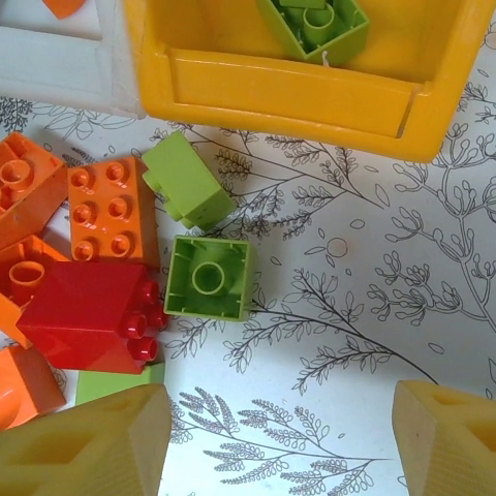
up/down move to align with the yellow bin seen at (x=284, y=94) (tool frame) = 6cm up
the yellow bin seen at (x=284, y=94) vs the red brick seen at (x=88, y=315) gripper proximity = the red brick
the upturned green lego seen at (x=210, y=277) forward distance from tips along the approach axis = 8cm
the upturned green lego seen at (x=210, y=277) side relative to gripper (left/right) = left
